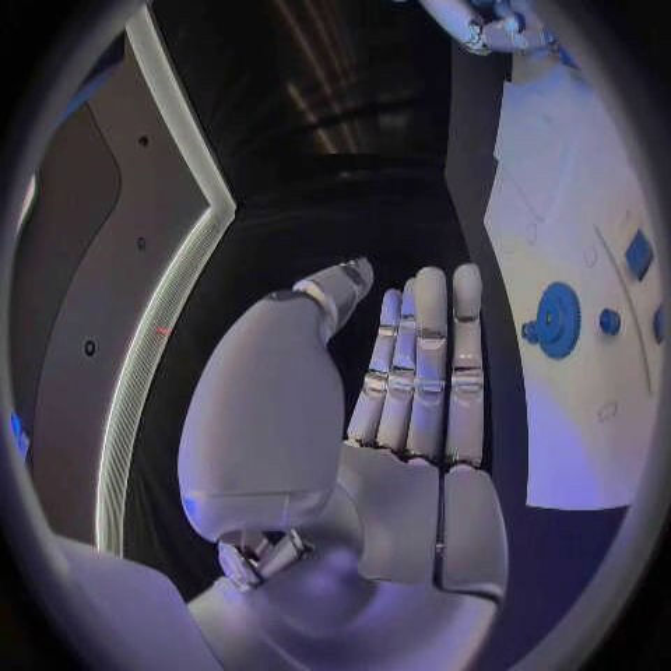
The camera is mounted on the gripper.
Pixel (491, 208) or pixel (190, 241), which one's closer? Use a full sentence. Checking pixel (190, 241) against pixel (491, 208), the one with less depth is pixel (491, 208).
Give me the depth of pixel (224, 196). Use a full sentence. The picture puts pixel (224, 196) at a depth of 1236 mm.
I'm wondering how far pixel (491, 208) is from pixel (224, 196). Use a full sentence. The actual distance between pixel (224, 196) and pixel (491, 208) is close to 1725 mm.
